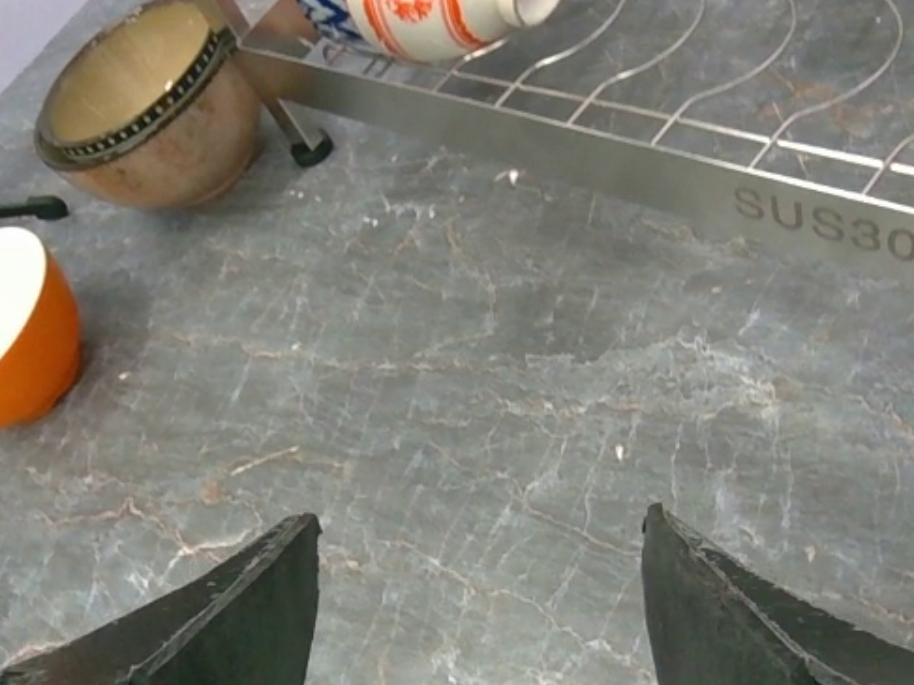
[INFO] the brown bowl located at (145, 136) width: 10.3 centimeters
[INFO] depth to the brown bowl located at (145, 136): 39.0 centimeters
